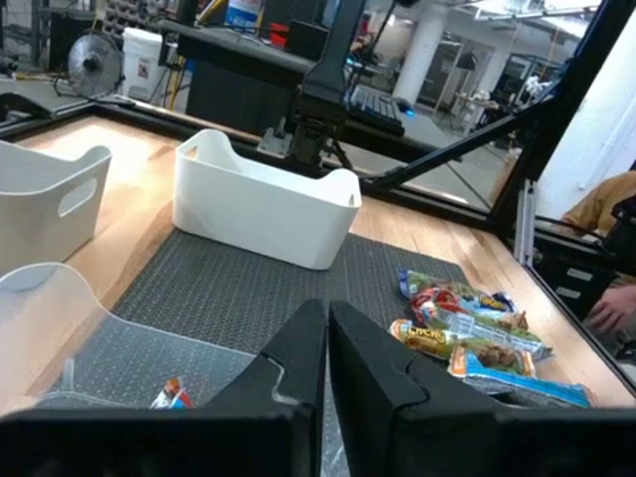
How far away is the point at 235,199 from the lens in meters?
0.427

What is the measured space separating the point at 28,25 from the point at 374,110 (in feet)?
11.667

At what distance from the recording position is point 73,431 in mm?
33

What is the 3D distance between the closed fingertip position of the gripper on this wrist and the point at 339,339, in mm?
23

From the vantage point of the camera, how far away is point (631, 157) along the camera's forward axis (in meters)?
3.161

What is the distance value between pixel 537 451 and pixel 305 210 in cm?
39.8

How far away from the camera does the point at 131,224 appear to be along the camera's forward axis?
1.426 feet

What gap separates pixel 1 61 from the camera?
322.3cm

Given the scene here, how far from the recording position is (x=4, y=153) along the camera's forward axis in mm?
369

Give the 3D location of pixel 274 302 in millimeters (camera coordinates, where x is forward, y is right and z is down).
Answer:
(400, -41, 60)

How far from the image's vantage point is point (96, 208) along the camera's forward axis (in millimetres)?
369

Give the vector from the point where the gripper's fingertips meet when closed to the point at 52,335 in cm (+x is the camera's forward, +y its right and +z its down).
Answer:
(11.9, -15.1, 3.5)

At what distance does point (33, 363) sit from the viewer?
0.211 metres

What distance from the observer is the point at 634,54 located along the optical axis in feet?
9.837

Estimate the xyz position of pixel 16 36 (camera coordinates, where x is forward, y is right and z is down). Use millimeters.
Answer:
(3257, -2422, -1626)

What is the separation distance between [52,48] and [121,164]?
356.6 cm

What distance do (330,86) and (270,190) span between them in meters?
0.322

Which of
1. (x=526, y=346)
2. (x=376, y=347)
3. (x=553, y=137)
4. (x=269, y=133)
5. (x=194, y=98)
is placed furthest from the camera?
(x=194, y=98)

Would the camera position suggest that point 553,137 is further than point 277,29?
No

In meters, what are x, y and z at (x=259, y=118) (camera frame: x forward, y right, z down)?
(1.172, -0.164, -0.329)

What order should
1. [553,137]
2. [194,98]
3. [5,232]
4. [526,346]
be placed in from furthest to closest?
[194,98] → [553,137] → [526,346] → [5,232]

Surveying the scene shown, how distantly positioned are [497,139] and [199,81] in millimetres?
852

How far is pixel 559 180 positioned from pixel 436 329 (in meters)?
3.459

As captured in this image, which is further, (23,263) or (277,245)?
(277,245)

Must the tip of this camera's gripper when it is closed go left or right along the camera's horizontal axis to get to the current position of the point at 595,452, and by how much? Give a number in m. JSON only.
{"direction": "right", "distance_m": 0.021}

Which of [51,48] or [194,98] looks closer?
[194,98]

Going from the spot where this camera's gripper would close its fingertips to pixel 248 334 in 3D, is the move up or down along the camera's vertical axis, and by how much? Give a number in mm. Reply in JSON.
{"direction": "down", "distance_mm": 59}
